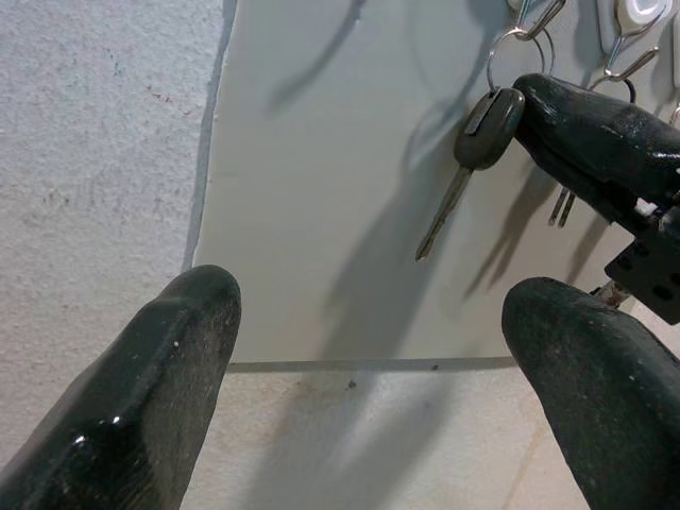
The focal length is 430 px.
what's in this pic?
Keys hang from hooks on a pale board against a textured wall, with dark gripper fingers reaching in from the bottom and right.

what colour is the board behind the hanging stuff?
It's a pale grey or off-white.

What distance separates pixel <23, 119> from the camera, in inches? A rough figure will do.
5 in.

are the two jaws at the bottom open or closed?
open, wide apart

